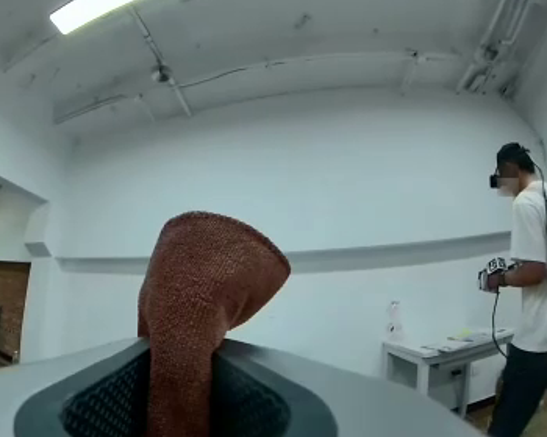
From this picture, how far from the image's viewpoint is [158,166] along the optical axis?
2039mm

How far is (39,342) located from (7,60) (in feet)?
9.79

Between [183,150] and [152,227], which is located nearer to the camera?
[152,227]

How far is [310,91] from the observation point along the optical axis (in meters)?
2.31

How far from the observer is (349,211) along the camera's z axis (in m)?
1.87

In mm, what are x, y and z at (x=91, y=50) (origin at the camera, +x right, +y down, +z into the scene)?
(-1529, -1629, 1470)

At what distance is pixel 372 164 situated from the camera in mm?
2011

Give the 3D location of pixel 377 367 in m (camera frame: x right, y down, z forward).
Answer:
(0.832, 1.063, 1.638)

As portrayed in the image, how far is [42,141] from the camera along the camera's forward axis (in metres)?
1.68

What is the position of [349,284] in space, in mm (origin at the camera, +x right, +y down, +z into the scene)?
(588, 491, 1837)

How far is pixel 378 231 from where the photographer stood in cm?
181.8

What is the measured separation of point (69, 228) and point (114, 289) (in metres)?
0.87

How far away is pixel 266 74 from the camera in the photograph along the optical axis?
2073 millimetres

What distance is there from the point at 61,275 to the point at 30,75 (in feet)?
7.38

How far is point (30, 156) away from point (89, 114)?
81.7 centimetres

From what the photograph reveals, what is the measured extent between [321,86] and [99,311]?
10.128 feet

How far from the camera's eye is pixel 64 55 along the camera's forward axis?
1.38 meters

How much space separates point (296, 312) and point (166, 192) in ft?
4.85

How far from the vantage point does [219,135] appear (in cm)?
214.5

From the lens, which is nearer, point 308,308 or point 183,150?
point 308,308
